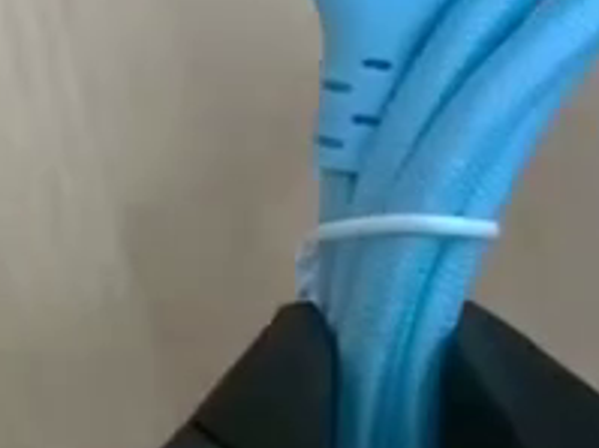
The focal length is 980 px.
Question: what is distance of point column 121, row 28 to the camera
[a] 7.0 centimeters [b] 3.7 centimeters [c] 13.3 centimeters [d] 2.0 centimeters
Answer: c

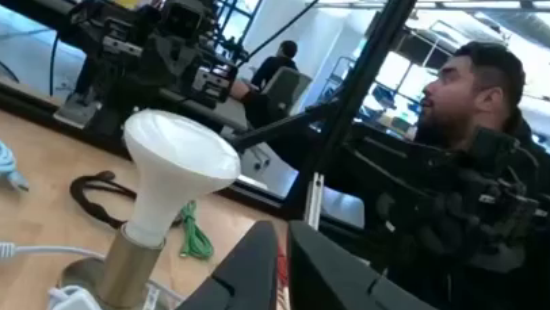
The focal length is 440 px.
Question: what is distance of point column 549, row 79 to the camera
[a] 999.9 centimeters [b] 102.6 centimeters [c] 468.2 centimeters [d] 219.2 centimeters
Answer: c

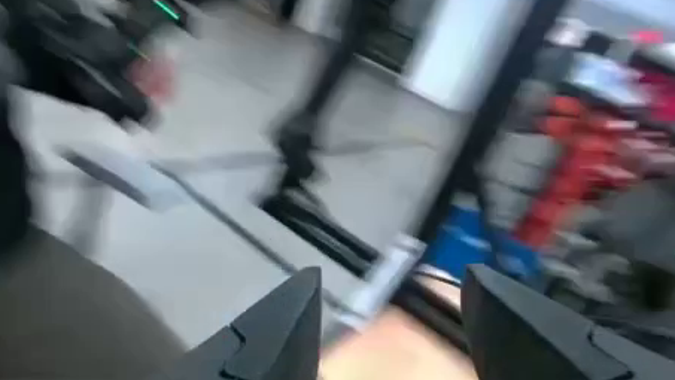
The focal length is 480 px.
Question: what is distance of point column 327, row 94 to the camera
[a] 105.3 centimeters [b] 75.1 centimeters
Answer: b

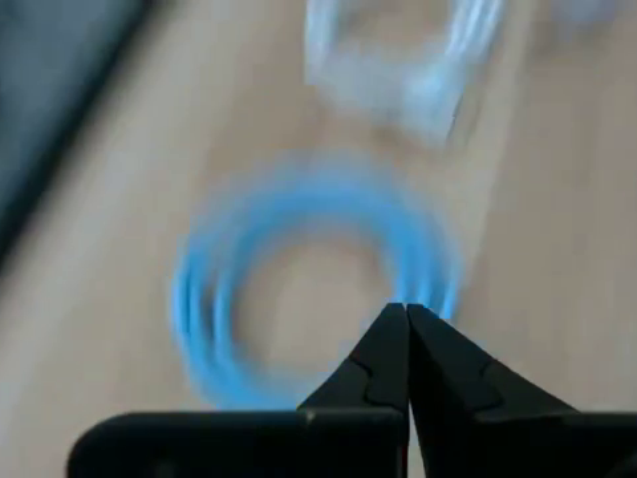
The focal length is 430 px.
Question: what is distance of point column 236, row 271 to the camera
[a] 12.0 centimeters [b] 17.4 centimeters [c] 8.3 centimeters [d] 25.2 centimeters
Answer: d

